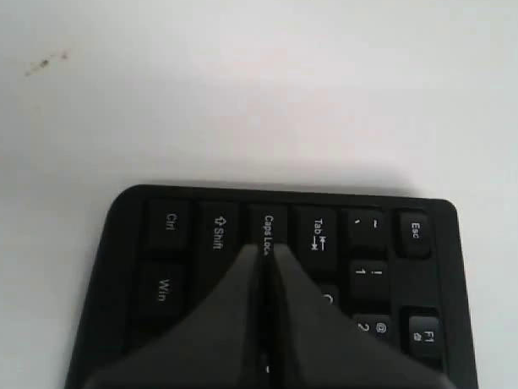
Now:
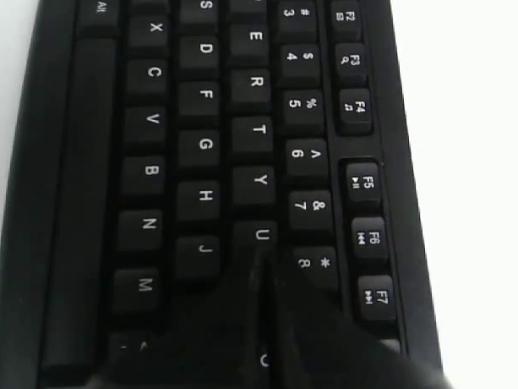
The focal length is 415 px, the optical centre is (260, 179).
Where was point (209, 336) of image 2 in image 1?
on the gripper
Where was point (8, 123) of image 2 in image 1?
out of view
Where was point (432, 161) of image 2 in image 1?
out of view
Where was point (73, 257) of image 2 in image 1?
out of view
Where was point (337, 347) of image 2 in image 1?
on the gripper
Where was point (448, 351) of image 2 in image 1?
out of view
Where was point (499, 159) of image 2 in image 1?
out of view
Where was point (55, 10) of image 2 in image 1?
[99, 354]
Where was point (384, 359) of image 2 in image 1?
on the gripper
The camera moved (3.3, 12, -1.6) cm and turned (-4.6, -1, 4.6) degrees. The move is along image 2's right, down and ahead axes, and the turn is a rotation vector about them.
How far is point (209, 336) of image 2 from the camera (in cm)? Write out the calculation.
Same point in image 1: it moves with the camera, so can't triangulate
Depth ≈ 6.8 cm
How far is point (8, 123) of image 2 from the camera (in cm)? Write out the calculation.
Same point in image 1: out of view, so can't triangulate
Depth ≈ 16.9 cm
